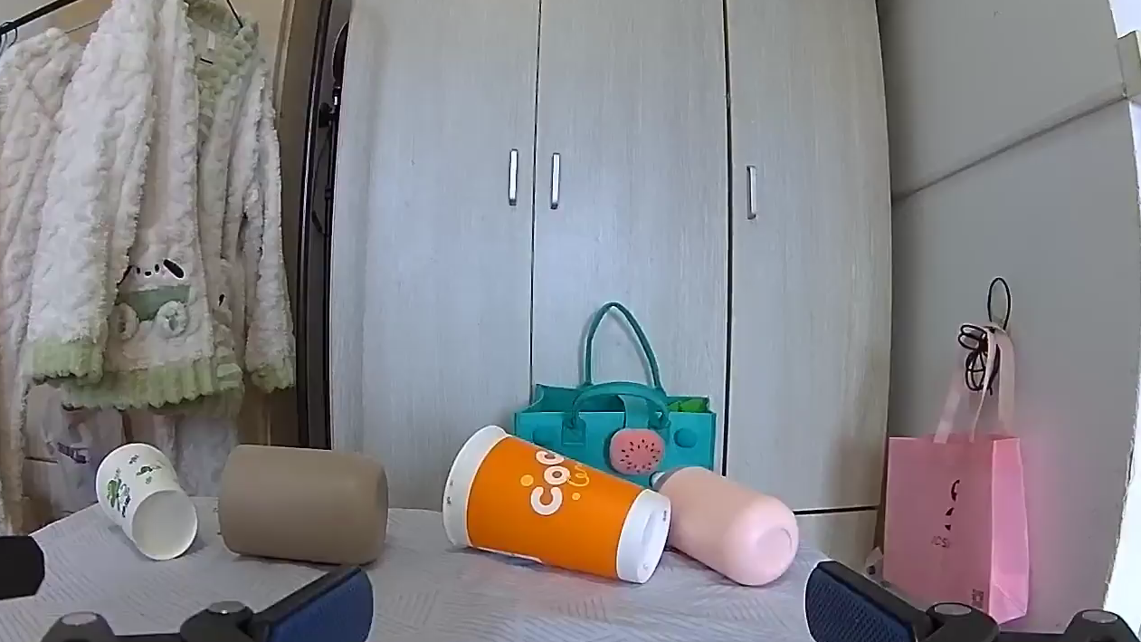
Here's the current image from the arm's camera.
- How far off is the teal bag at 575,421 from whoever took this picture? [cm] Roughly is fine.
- approximately 96 cm
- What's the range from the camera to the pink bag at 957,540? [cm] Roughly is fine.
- approximately 87 cm
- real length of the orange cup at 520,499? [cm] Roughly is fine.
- approximately 15 cm
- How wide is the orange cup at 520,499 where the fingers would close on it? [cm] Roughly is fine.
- approximately 7 cm
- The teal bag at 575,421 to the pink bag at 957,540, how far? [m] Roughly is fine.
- approximately 0.59 m
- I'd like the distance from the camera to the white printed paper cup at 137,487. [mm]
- approximately 383 mm
